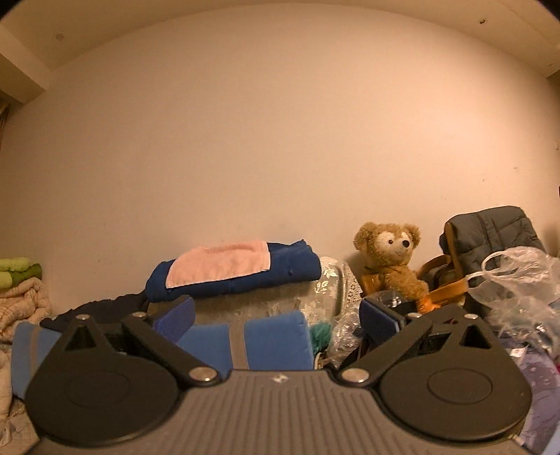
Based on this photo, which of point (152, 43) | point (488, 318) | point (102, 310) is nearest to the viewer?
point (488, 318)

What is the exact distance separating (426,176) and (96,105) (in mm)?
1665

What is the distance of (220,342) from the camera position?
0.66 m

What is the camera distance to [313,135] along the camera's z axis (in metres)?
1.02

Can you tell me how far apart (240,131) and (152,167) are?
0.40 m

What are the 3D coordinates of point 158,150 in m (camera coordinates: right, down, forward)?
(-0.506, -0.370, 0.984)

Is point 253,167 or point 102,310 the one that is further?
point 253,167

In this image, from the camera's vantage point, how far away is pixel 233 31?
1.00 meters

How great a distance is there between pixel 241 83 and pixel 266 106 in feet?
0.57

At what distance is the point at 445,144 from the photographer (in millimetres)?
1063

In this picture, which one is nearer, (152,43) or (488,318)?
(488,318)

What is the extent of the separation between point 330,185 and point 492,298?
0.73m

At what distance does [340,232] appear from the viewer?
101.8 cm

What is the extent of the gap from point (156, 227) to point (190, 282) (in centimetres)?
38.9

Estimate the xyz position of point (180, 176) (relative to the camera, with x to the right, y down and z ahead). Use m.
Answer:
(-0.393, -0.248, 0.987)

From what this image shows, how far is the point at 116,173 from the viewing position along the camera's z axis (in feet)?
3.19

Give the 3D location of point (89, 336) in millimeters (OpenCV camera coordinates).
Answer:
(-66, 35, 69)

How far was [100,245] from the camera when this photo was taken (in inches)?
37.68

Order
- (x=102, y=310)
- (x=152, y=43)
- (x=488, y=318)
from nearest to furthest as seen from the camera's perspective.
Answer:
1. (x=488, y=318)
2. (x=102, y=310)
3. (x=152, y=43)

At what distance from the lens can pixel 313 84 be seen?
102.0 cm

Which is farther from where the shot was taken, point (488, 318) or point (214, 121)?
point (214, 121)

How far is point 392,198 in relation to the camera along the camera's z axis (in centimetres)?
103.6
